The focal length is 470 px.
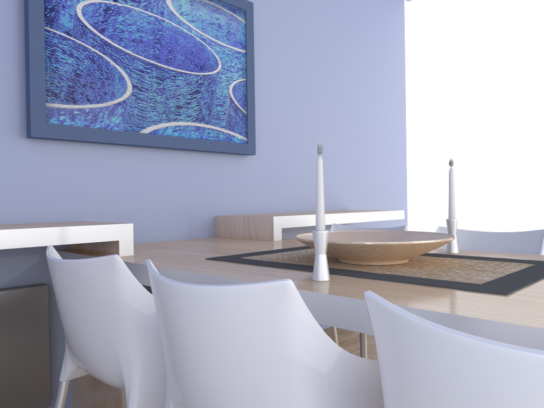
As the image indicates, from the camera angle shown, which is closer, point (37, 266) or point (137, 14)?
point (37, 266)

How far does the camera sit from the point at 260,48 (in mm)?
2929

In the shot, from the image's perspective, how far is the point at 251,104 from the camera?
278 cm

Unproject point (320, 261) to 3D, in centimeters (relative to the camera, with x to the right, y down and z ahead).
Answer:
(12, 14, 116)

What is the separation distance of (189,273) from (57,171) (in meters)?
1.05

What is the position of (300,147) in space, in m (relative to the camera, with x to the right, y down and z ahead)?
(0.19, -0.38, 3.19)

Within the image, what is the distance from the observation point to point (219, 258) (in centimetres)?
163

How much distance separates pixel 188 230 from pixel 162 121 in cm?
59

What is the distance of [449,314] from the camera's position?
0.81 meters

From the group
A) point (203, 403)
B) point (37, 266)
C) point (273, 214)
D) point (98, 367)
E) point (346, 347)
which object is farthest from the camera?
point (346, 347)

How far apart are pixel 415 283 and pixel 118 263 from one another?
71 cm

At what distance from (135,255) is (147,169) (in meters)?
0.68

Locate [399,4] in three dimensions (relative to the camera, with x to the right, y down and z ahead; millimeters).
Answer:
(1125, -1757, 4150)

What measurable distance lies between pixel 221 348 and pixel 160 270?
0.69m

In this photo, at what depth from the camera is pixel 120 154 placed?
2.26m

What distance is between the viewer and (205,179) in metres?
2.62

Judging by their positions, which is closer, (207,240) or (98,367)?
(98,367)

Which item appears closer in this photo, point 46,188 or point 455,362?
point 455,362

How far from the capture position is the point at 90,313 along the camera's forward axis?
121 centimetres

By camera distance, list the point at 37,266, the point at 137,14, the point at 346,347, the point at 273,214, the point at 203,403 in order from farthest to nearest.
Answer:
the point at 346,347
the point at 273,214
the point at 137,14
the point at 37,266
the point at 203,403

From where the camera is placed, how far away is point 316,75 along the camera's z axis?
3.32 metres

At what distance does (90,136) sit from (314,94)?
5.62 ft

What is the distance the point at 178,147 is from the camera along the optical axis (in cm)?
241
